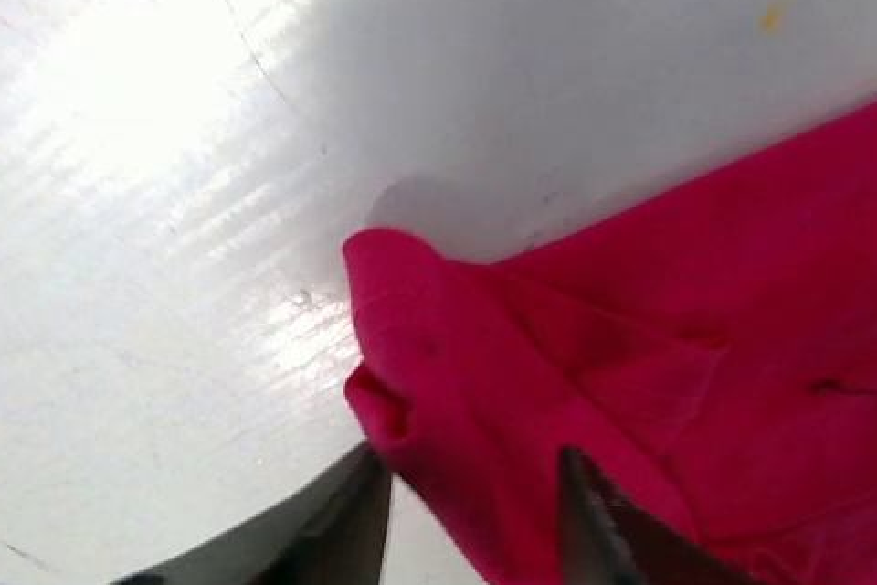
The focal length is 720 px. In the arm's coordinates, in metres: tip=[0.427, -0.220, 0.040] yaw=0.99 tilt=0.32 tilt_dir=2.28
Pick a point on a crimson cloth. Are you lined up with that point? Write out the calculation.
Crimson cloth: at (819, 353)
Going straight down, the gripper lands at: (472, 442)
Offset right in the image ≈ 0.084 m
Offset up in the image ≈ 0.009 m
Image right, in the arm's axes = (cos(yaw), sin(yaw)) = (cos(0.99), sin(0.99)) = (0.549, 0.836)
Image up, in the arm's axes = (-sin(yaw), cos(yaw)) = (-0.836, 0.549)
Move = offset right × image right + offset up × image up = 0.084 × (0.549, 0.836) + 0.009 × (-0.836, 0.549) = (0.039, 0.075) m
Goal = tip + move = (0.427, -0.220) + (0.039, 0.075) = (0.466, -0.145) m
Length of the move = √(0.039² + 0.075²) = 0.085 m
Lined up (within 0.02 m)? 0.085 ≥ 0.02, so no
